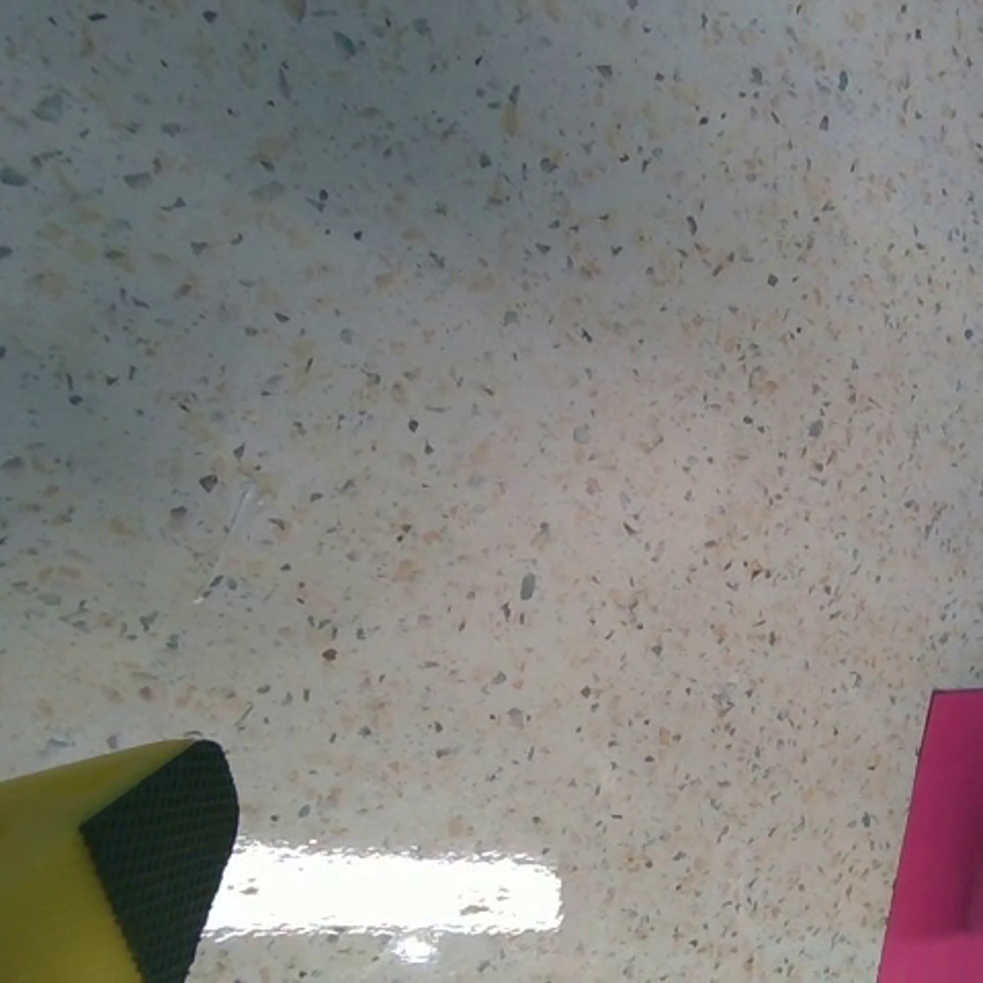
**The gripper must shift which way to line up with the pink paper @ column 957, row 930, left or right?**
Hmm, right.

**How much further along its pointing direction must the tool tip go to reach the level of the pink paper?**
Approximately 10.3 cm.

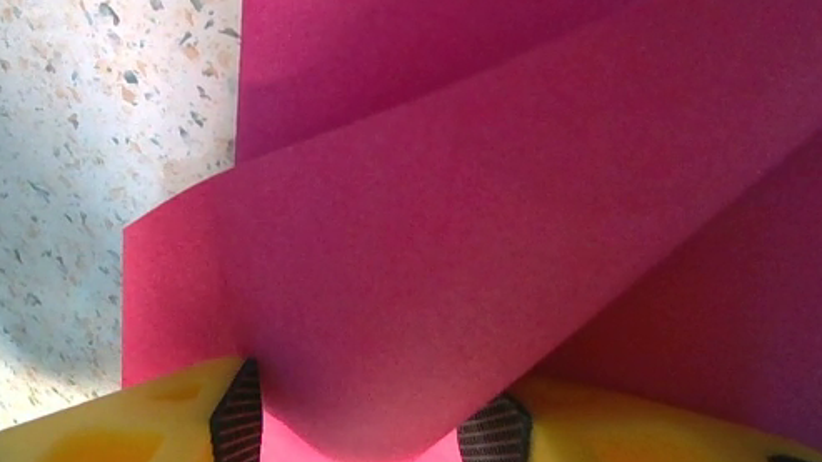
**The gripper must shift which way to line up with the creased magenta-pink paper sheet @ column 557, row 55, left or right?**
Hmm, right.

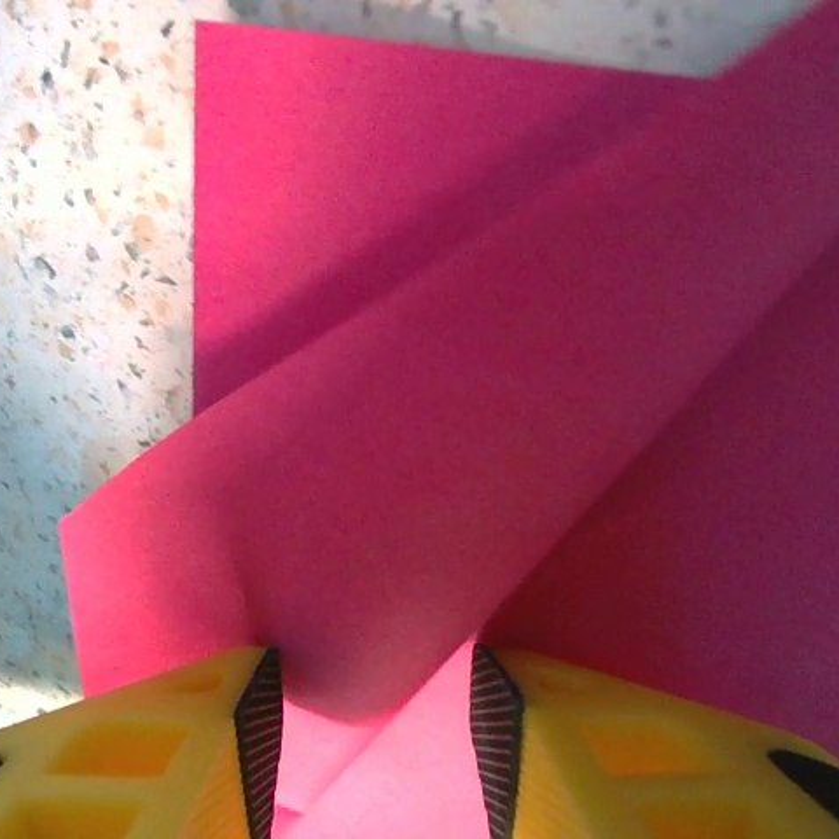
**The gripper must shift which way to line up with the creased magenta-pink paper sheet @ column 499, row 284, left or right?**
Hmm, right.

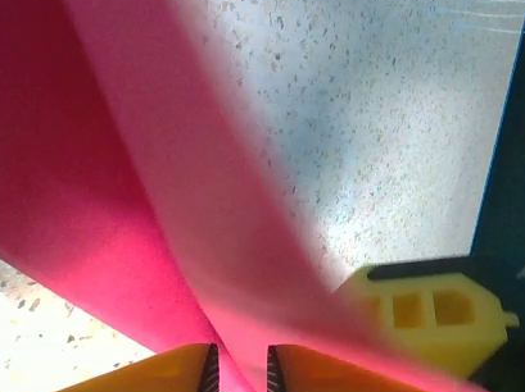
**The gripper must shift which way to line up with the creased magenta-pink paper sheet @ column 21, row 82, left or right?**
Hmm, left.

